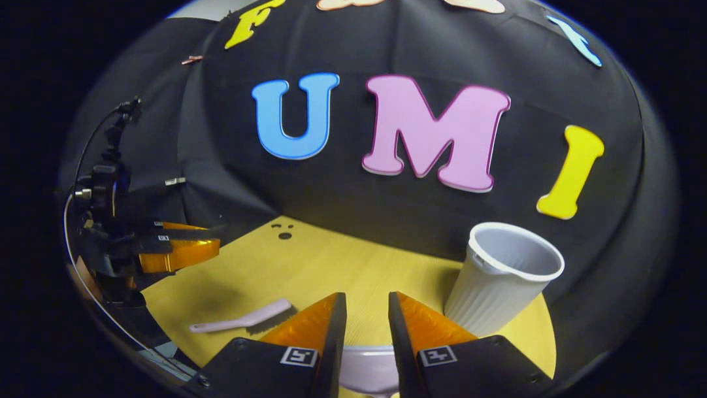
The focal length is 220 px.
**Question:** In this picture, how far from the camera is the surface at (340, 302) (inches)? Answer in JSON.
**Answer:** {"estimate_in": 4.8}

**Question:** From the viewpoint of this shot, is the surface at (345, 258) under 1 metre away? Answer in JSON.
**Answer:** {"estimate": true}

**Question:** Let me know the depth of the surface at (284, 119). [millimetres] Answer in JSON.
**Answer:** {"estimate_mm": 640}

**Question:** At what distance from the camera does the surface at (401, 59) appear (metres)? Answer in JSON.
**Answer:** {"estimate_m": 0.421}

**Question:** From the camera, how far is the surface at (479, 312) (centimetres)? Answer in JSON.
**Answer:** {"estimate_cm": 32.1}

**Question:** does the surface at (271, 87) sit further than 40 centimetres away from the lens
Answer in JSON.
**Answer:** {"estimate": true}

